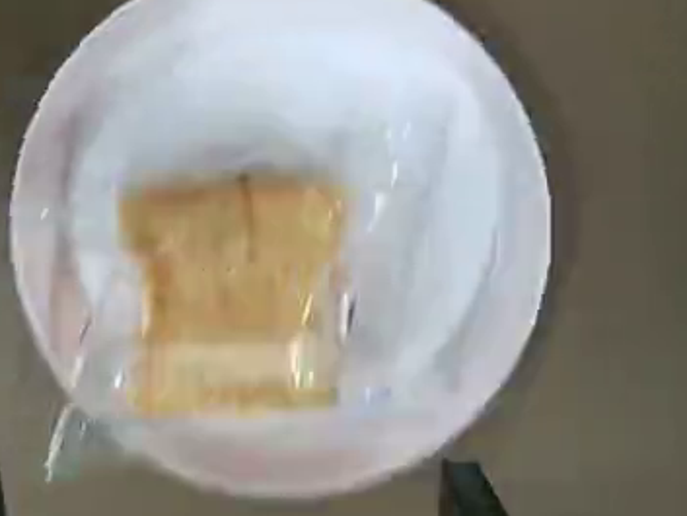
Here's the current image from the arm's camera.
the white plate at [462, 123] depth estimate: 266 millimetres
estimated depth of pixel [121, 71]: 263 millimetres
distance the pack at [226, 287] to the white plate at [462, 123]: 102 millimetres
measured depth of the pack at [226, 287]: 272 millimetres
distance between pixel [170, 137] and pixel [612, 211]: 161 millimetres
pixel [170, 137] depth (from camera): 270 millimetres
